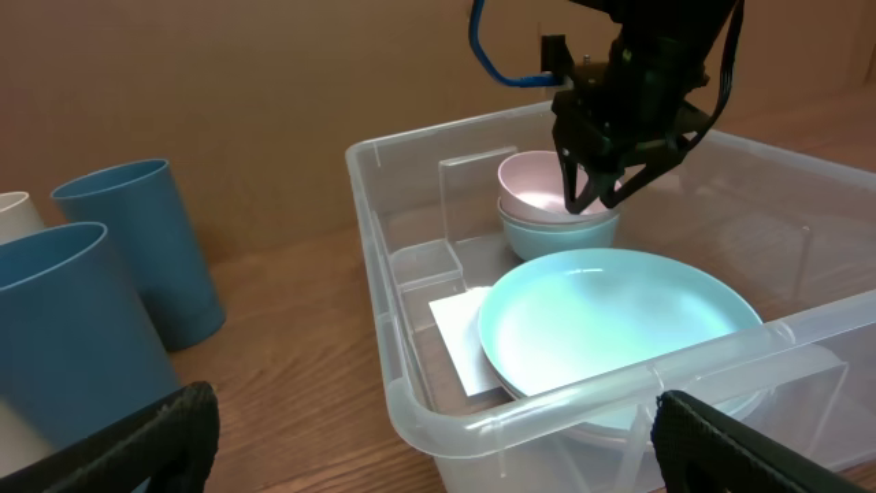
> What's the sideways correction so the jaws line up with the pale pink bowl at <537, 185>?
(A) left 10 cm (B) right 10 cm
B
> How far must the arm move sideways so the gripper is aligned with the light blue bowl at <548, 233>?
(A) right 9 cm (B) left 9 cm
A
> Along the line the hand is pointing, how far ahead of the fingertips does the light blue bowl at <548, 233> lie?
(A) 59 cm (B) 27 cm
B
> 60 cm forward along the gripper axis — would that still leave it short of the pale pink bowl at <537, 185>?
(A) Yes (B) No
B
